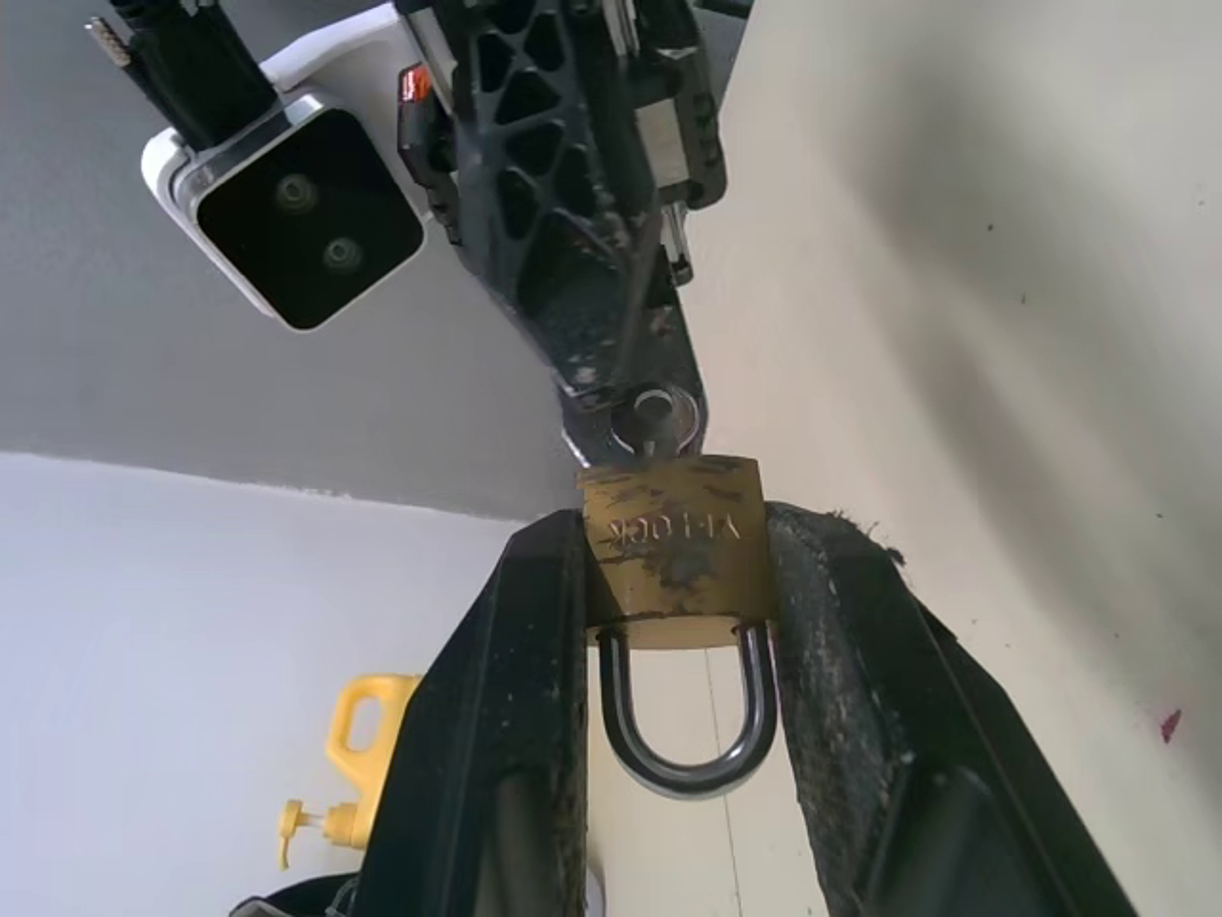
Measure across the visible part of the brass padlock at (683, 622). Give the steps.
Physical size ~ 4.1 cm
Edge pixels: (663, 462), (705, 795)
Apparent size = sqrt((705 - 663)**2 + (795 - 462)**2) = 336 px
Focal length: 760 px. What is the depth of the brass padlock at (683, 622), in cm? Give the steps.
Distance = focal length * physical size / apparent size = 760 * 4.1 / 336 = 9.3 cm
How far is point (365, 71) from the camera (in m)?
0.159
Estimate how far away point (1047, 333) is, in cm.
19.0
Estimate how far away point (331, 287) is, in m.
0.176
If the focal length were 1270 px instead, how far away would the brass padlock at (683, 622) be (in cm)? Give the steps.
Distance = focal length * physical size / apparent size = 1270 * 4.1 / 336 = 15.5 cm
